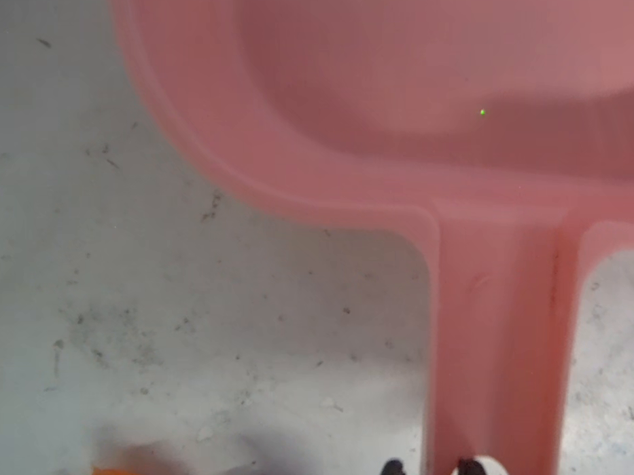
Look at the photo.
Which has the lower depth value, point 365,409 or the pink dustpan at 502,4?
The pink dustpan at 502,4 is in front.

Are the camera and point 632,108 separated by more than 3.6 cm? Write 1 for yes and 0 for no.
1

